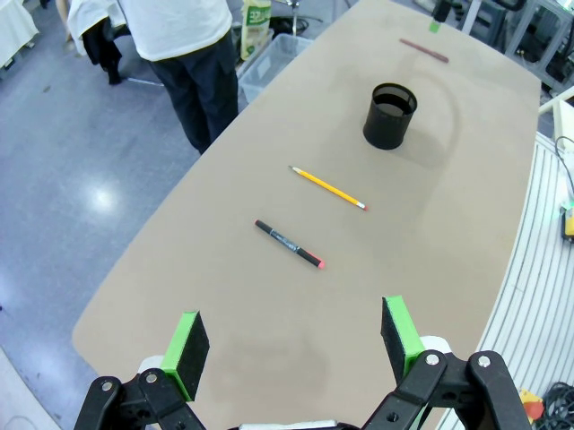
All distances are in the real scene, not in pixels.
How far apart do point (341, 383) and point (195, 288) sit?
0.896 feet

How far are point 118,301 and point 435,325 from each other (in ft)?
1.742

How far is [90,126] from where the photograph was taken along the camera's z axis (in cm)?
185.1

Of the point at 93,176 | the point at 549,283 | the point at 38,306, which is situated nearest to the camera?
the point at 549,283

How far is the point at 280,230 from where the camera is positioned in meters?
0.540

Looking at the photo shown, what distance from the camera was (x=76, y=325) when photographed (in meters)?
0.479

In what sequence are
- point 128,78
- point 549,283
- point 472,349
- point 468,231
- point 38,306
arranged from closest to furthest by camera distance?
point 472,349 < point 468,231 < point 549,283 < point 38,306 < point 128,78

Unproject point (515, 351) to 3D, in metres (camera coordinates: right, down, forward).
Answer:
(0.501, 0.288, 0.555)

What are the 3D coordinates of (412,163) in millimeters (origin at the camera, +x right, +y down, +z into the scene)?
(235, -111, 583)

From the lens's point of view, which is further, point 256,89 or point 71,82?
point 71,82

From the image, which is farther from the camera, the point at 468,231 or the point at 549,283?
the point at 549,283

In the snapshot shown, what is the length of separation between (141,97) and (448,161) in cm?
200.0

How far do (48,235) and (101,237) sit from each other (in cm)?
42.0

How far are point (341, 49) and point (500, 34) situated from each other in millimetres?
2027

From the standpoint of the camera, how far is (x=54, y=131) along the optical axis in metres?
1.867

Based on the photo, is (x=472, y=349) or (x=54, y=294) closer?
(x=472, y=349)

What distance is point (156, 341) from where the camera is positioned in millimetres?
472

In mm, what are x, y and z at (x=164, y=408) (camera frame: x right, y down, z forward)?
(-37, 56, 81)

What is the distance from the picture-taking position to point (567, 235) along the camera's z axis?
2.042 feet

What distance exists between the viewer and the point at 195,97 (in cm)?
120.9

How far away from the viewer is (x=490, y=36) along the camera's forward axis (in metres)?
1.744

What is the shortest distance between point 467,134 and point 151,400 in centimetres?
72.0

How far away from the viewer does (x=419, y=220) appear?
539mm
